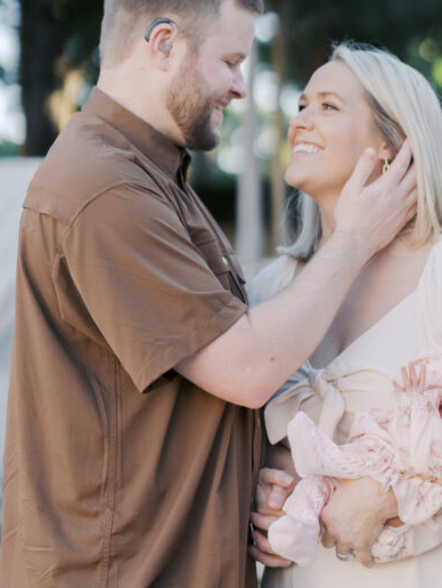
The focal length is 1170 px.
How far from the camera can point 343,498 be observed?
2314mm

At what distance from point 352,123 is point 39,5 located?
41.9 feet

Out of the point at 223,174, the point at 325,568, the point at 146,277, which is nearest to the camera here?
the point at 146,277

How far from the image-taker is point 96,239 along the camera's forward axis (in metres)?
2.09

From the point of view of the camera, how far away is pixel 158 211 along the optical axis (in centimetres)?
213

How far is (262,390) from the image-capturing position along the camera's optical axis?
2.11m

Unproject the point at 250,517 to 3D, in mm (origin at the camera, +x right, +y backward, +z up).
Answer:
(59, -2390, -444)

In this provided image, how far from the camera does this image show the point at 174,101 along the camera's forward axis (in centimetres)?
231

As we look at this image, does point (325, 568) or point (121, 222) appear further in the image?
point (325, 568)

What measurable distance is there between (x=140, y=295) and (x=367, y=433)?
0.54 m

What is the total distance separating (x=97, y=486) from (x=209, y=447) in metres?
0.21

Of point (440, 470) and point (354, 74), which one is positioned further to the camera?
point (354, 74)

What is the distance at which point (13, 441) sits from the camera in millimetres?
2249

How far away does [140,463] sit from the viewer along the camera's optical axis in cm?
215

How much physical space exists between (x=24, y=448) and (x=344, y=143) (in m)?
0.99

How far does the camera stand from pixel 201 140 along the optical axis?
235cm

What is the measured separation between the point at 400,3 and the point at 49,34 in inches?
180

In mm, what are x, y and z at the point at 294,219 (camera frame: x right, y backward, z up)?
(193, -3062, 195)

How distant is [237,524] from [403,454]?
0.34 m

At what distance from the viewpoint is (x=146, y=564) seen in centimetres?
213

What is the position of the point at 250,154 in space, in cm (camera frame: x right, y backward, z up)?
(32, -1291, 155)

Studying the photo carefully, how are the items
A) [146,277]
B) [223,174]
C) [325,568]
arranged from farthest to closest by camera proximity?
[223,174]
[325,568]
[146,277]

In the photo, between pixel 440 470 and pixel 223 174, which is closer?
pixel 440 470
